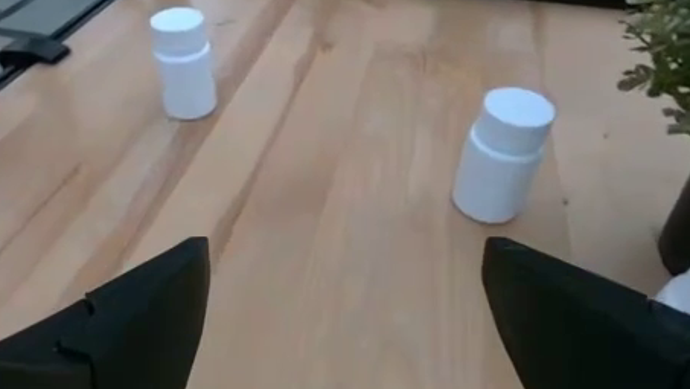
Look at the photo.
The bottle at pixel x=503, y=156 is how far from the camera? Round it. about 0.26 m
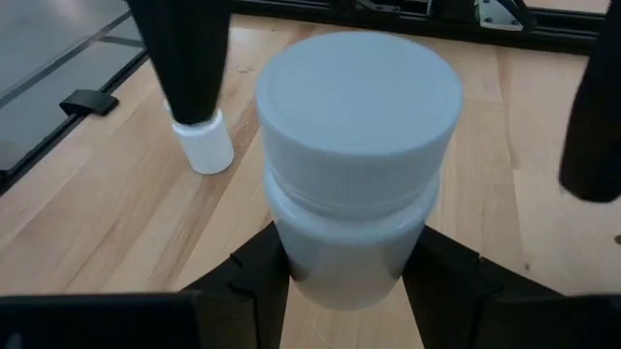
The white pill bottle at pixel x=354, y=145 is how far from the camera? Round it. about 0.05 m
